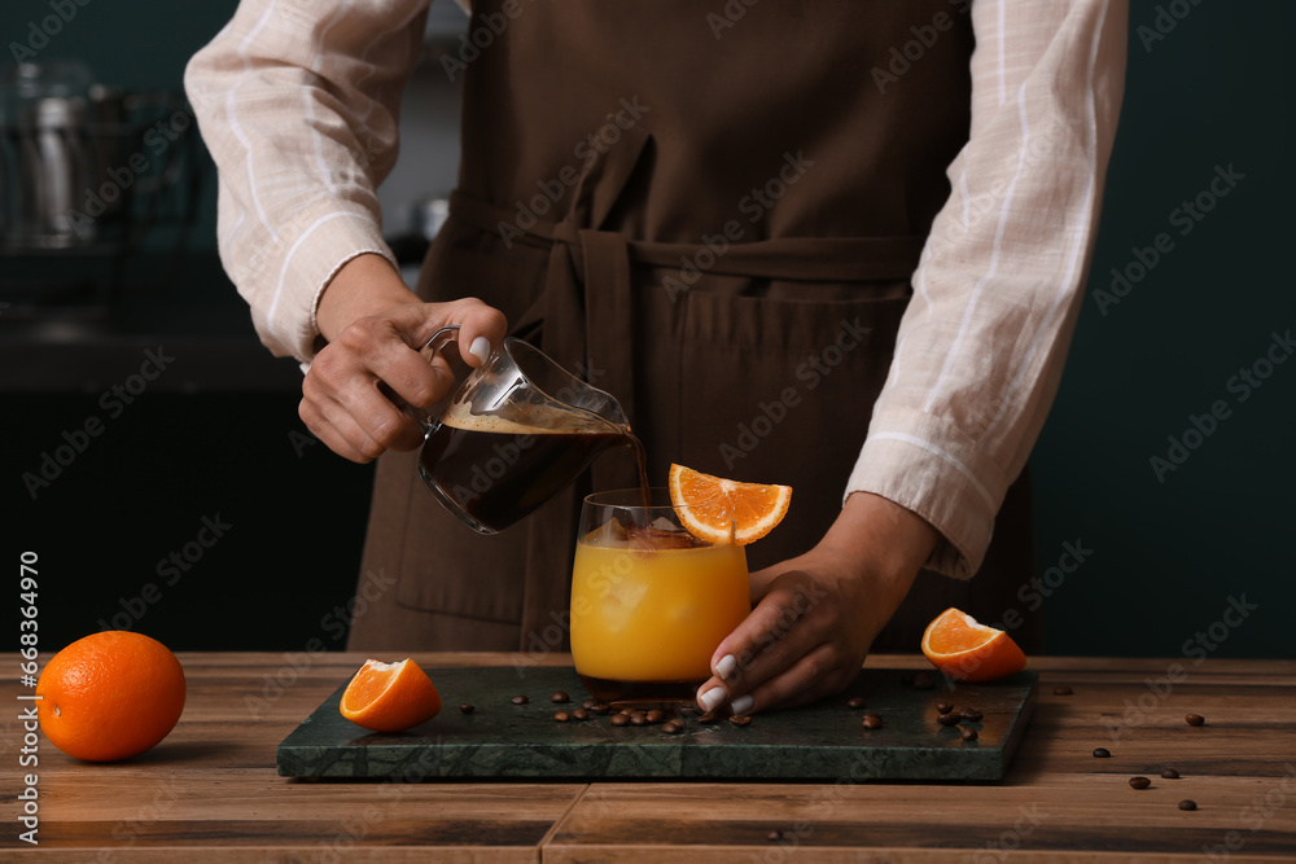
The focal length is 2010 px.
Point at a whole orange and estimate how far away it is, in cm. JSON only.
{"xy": [110, 696], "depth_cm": 98.4}
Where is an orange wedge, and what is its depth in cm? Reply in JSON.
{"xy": [726, 507], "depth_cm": 105.8}
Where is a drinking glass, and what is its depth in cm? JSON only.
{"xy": [649, 600], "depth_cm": 102.9}
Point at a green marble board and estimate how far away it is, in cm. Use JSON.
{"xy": [656, 749], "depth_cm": 96.2}
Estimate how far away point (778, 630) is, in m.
1.024
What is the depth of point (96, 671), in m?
0.991
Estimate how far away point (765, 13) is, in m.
1.266
